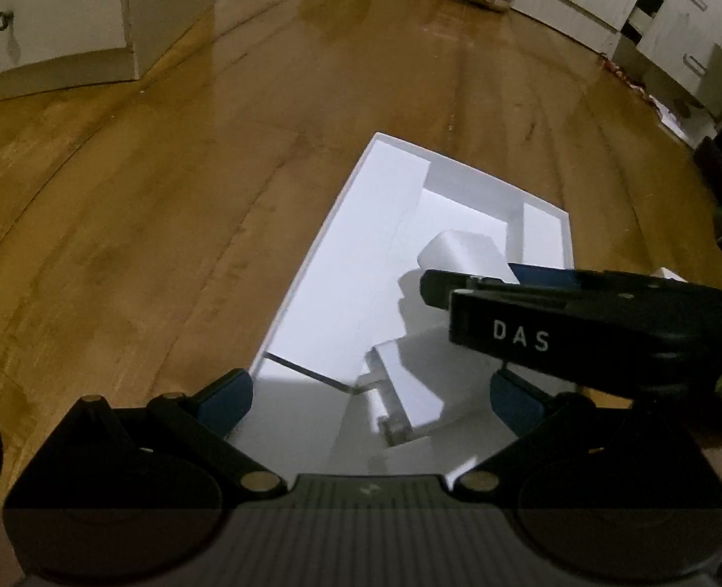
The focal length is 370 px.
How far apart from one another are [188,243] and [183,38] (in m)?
0.379

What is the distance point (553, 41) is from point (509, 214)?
92.8 centimetres

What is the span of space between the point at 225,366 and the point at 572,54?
1.126 metres

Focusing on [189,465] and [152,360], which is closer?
[189,465]

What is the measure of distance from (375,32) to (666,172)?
1.944ft

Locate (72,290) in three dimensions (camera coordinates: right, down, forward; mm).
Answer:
(-196, -3, 198)

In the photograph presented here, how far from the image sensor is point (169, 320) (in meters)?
0.204

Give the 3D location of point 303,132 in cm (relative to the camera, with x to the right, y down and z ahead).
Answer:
(-5.2, -14.6, 31.4)

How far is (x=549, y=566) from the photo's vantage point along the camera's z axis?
0.122 ft

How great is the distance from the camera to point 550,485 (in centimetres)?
5.6

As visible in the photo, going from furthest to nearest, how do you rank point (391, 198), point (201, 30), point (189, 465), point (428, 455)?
point (201, 30)
point (391, 198)
point (428, 455)
point (189, 465)

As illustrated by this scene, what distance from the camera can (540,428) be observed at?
8.0cm

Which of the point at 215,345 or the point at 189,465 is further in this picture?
the point at 215,345

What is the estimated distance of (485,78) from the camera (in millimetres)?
472

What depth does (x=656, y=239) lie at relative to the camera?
36.7 centimetres

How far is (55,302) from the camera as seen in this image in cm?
19.0

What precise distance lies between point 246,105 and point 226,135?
0.053 m

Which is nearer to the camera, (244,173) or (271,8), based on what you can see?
(244,173)

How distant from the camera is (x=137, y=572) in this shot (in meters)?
0.034

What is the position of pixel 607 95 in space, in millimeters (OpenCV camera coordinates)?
(568, -465, 635)

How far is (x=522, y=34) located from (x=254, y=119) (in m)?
0.819

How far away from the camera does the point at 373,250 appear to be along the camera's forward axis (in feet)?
0.722

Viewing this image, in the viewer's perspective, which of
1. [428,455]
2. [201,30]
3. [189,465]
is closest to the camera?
[189,465]
